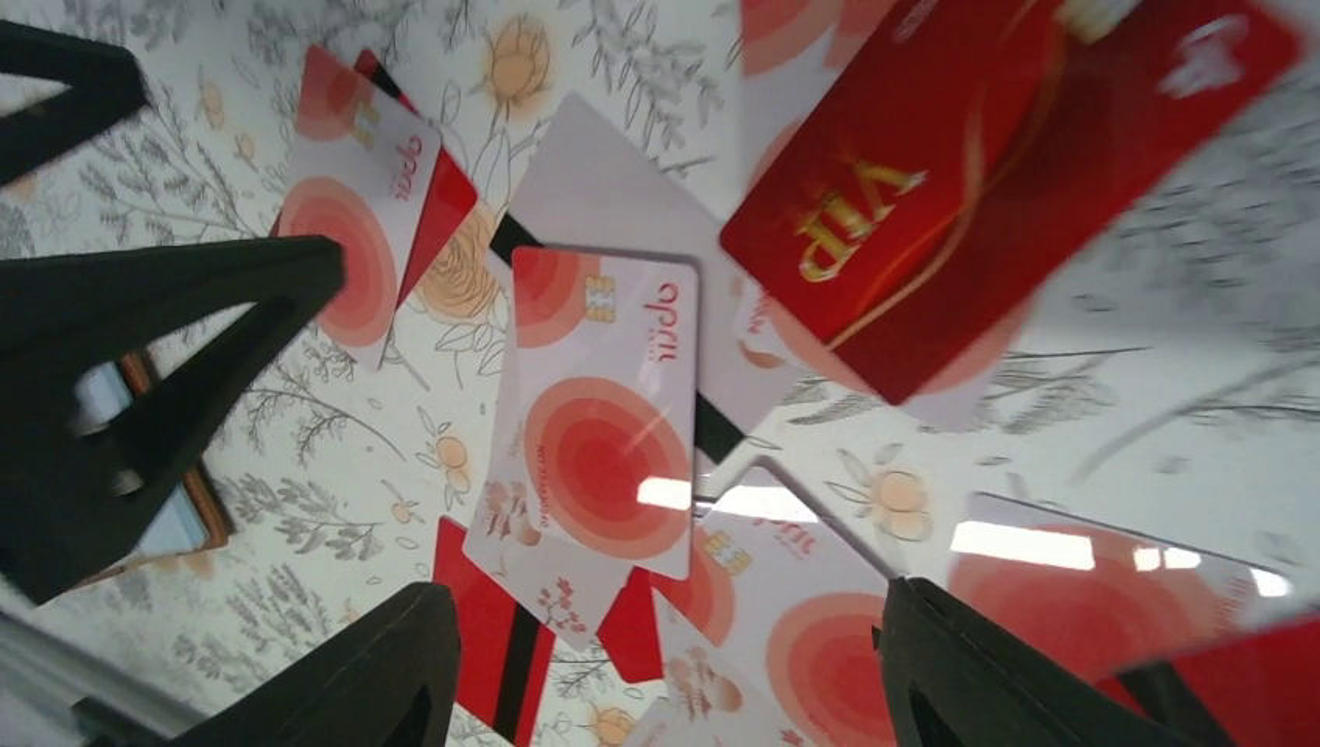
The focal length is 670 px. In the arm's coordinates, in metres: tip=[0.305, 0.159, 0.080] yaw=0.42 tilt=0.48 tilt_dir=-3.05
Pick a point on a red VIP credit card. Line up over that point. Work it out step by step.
Red VIP credit card: at (992, 131)
Where the gripper would land: (815, 444)
Offset right in the picture ≈ 0.030 m
Offset up in the picture ≈ 0.068 m
Picture right, in the arm's axes = (cos(yaw), sin(yaw)) = (cos(0.42), sin(0.42)) = (0.913, 0.408)
Picture up, in the arm's axes = (-sin(yaw), cos(yaw)) = (-0.408, 0.913)
Move = offset right × picture right + offset up × picture up = 0.030 × (0.913, 0.408) + 0.068 × (-0.408, 0.913) = (0.000, 0.074) m
Goal = tip + move = (0.305, 0.159) + (0.000, 0.074) = (0.305, 0.233) m
Length of the move = √(0.000² + 0.074²) = 0.074 m
Already lined up (within 0.02 m)? 0.074 ≥ 0.02, so no
